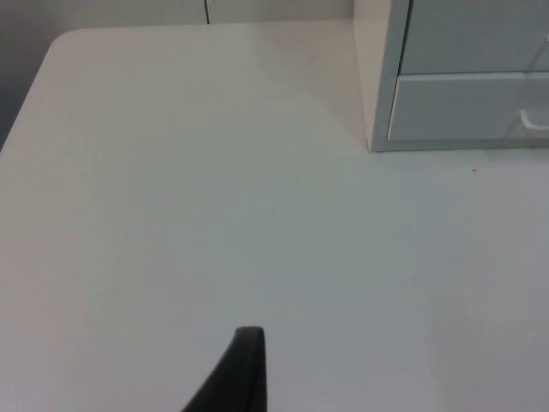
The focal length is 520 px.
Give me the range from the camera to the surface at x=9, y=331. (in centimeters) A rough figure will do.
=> 43
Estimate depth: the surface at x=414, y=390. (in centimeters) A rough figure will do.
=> 39
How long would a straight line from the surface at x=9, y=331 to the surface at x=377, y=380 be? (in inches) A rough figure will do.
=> 12
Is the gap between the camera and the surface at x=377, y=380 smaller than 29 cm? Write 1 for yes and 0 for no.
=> 0
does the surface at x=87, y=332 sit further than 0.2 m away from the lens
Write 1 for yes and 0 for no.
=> 1
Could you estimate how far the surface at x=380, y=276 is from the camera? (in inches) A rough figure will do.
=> 18
